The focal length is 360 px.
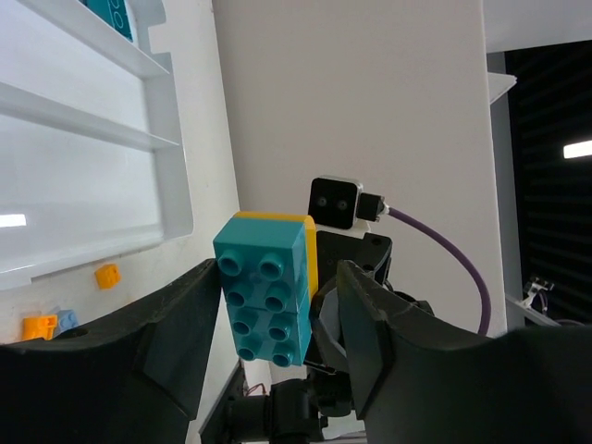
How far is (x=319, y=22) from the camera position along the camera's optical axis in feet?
2.44

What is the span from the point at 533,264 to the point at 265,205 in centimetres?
343.2

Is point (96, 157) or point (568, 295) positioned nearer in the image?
point (96, 157)

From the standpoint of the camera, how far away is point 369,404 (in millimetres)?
88

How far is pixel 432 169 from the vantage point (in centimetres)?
75.7

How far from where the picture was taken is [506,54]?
11.056ft

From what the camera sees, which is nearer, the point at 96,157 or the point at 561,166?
the point at 96,157

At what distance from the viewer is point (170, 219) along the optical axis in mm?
409

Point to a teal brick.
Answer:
(264, 300)

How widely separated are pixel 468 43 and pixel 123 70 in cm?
66.9

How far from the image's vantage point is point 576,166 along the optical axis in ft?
8.97

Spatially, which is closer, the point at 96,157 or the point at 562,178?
the point at 96,157

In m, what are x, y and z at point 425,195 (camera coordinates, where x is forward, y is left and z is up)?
(0.764, -0.269, 0.067)

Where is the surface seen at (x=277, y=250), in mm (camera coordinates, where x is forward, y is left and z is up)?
(129, 7, -8)

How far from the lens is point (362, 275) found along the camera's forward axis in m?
0.12

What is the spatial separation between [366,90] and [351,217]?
53.0cm

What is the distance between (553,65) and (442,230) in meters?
2.99

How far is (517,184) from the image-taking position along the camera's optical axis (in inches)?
134.59
